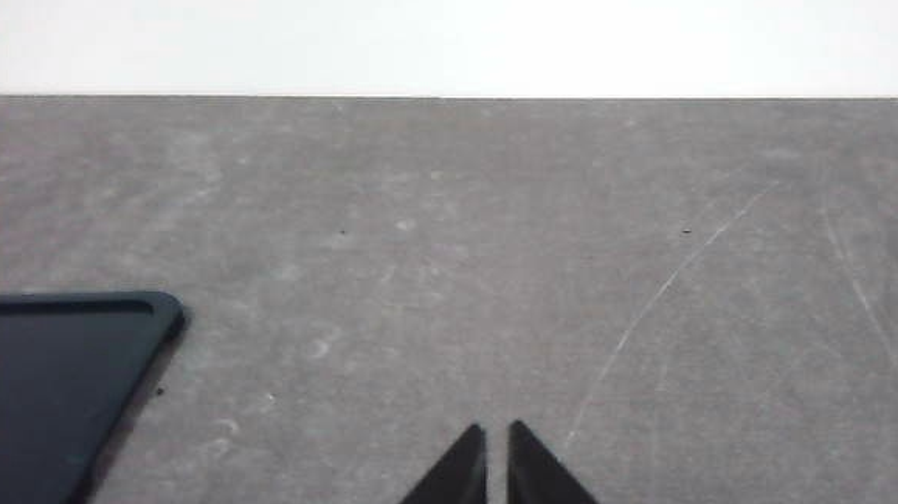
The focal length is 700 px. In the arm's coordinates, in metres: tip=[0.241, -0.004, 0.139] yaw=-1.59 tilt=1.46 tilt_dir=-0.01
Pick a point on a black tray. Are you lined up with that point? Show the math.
Black tray: pixel (55, 405)
Going straight down, the gripper lands: below the picture
Gap right in the picture ≈ -0.199 m
Gap up in the picture ≈ 0.152 m
Picture right, in the arm's axes = (cos(yaw), sin(yaw)) = (cos(-1.59), sin(-1.59)) = (-0.019, -1.000)
Picture up, in the arm's axes = (-sin(yaw), cos(yaw)) = (1.000, -0.019)
Move = gap right × picture right + gap up × picture up = -0.199 × (-0.019, -1.000) + 0.152 × (1.000, -0.019) = (0.156, 0.196) m
Target = tip + move = (0.241, -0.004) + (0.156, 0.196) = (0.397, 0.192) m
Length of the move = √(0.156² + 0.196²) = 0.251 m
Lined up (within 0.02 m)? 0.251 ≥ 0.02, so no
